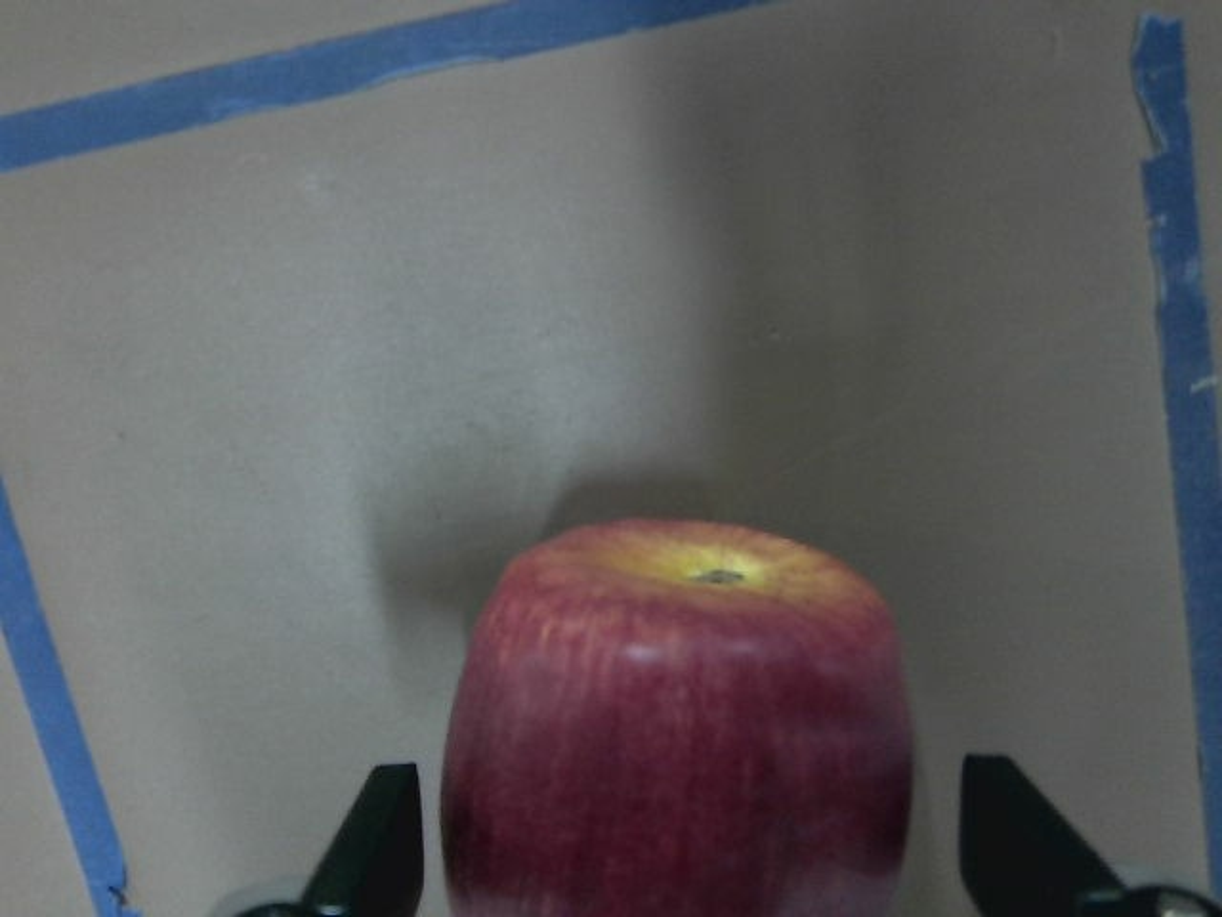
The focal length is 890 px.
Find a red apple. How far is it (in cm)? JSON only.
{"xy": [680, 740], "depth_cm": 12.1}
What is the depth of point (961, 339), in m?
0.172
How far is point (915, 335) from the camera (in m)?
0.172
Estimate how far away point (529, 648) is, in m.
0.133
